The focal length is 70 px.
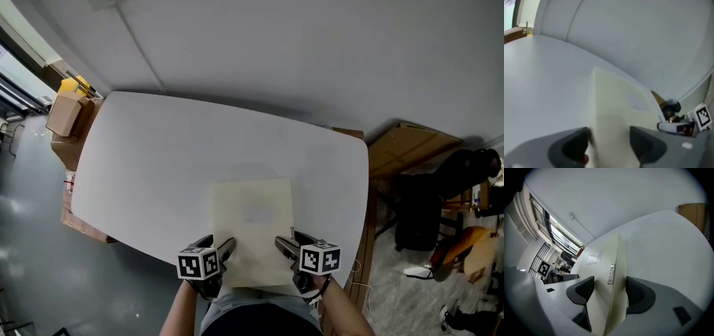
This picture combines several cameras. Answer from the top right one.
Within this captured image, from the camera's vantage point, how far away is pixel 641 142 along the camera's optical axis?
50mm

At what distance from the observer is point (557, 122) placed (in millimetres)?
107

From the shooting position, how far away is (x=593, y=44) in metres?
0.488

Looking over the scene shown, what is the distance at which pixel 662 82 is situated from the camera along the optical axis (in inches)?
27.63

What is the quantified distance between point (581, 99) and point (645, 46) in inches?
23.90

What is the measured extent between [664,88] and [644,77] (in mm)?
413

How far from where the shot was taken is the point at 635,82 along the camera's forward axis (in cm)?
51.0

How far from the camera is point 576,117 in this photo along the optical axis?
0.448ft

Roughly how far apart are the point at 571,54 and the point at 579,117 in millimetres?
332

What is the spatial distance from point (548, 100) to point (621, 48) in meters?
0.562

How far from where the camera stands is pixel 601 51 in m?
0.523

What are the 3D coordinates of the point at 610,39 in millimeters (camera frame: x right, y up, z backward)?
(8, 341, -470)

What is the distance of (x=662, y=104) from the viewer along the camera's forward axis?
3.278 ft

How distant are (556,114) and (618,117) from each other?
14.0 centimetres

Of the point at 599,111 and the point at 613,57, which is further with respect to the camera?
the point at 613,57

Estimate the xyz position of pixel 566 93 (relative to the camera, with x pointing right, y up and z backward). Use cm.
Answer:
(-12.1, -2.5, -16.9)

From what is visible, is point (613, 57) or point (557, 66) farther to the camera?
point (613, 57)

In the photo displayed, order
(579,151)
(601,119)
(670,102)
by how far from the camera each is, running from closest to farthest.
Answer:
(579,151), (601,119), (670,102)

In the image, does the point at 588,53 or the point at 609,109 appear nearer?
the point at 609,109

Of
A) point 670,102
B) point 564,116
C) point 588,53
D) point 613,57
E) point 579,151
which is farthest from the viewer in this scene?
point 670,102

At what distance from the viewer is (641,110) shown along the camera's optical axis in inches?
4.81

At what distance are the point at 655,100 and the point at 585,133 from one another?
22.73 inches

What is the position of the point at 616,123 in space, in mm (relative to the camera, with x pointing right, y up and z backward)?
(12, -59, -87)
